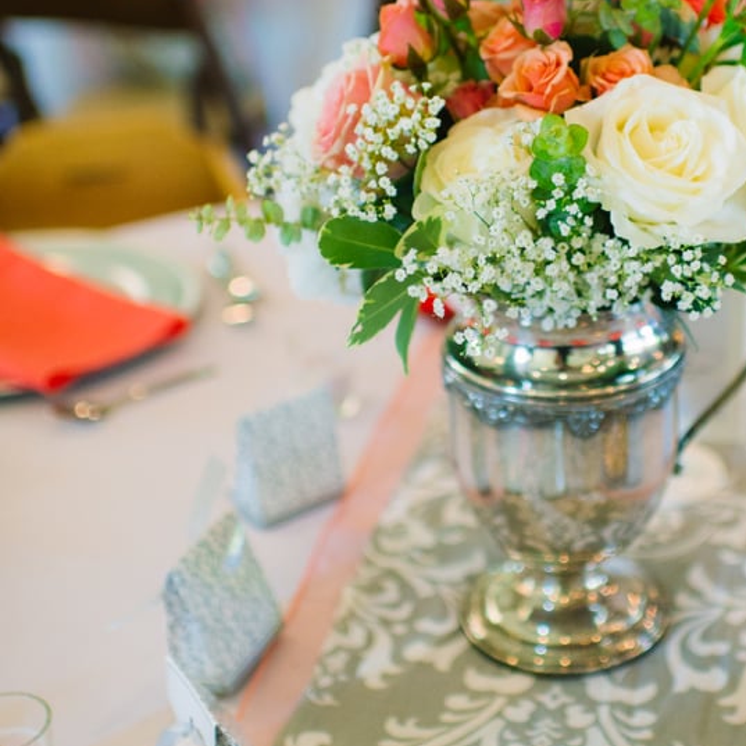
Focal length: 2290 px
Find the depth of the silverware on table at [124, 396]. (Unit: millimetres) No need to be exact. Just the number.
1266
what is distance between the floral centerpiece arrangement at [596, 145] and the silverware on table at [124, 396]
(Unit: millimetres) No need to be exact. Just the number.
429
